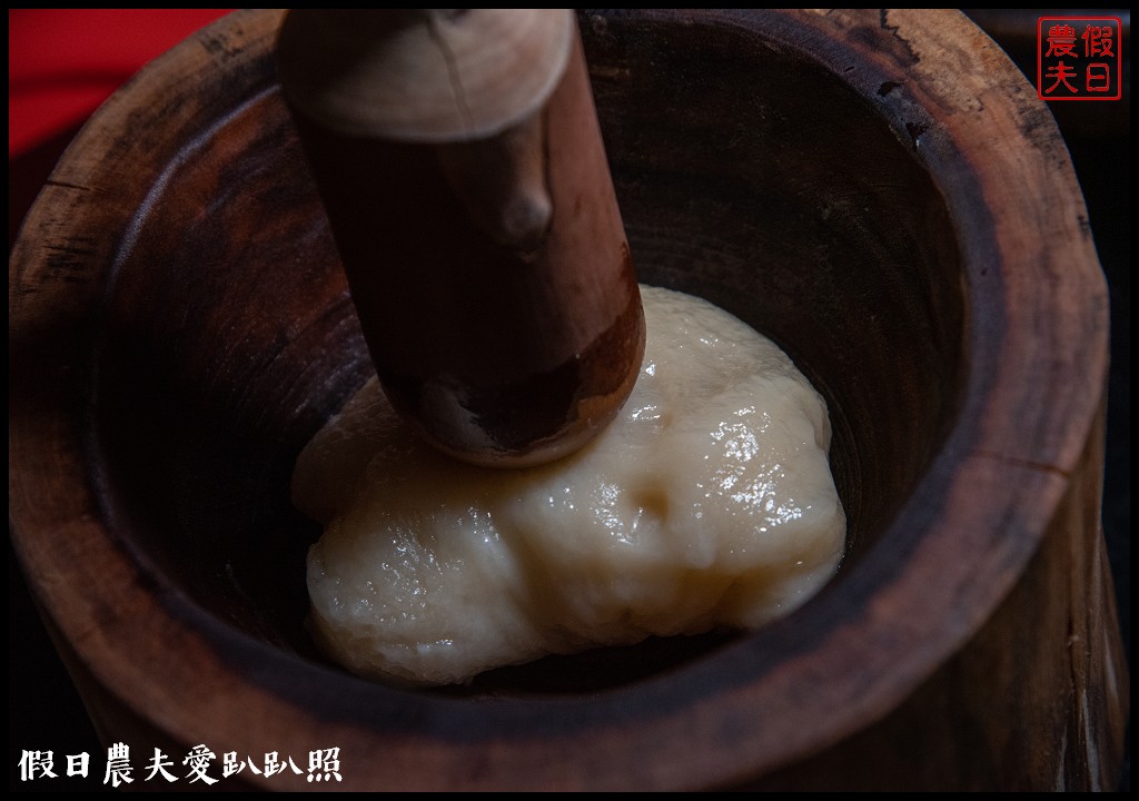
1. Would a ruler show the wooden pestle as wider than 0.18 m? Return a boolean.
False
2. How far does the camera sit from the wooden pestle?
0.590 m.
3. Determine the length of the sticky rice dough at (580, 520).
0.203 m.
